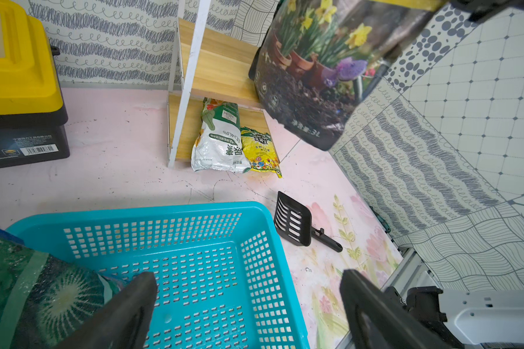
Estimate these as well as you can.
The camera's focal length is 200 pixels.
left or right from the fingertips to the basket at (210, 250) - Left
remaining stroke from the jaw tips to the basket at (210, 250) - 0.22 meters
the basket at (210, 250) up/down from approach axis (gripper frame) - 0.22 meters down
